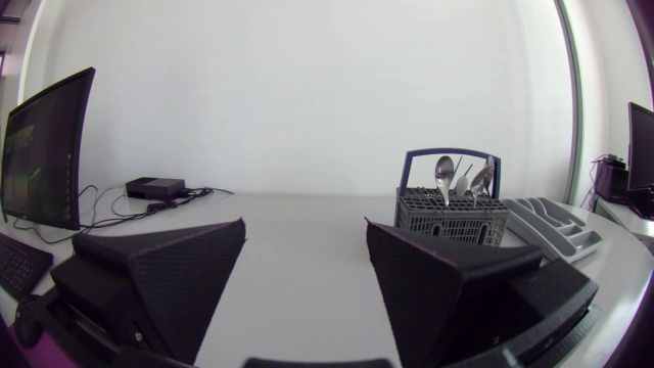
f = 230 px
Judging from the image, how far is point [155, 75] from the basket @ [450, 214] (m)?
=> 1.102
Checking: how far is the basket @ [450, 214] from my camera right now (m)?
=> 0.335
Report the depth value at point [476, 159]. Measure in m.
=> 0.777
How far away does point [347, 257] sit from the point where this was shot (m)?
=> 0.427
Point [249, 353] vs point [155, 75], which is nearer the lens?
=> point [249, 353]
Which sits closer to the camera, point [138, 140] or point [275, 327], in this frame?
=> point [275, 327]
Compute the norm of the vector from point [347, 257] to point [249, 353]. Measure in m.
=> 0.272
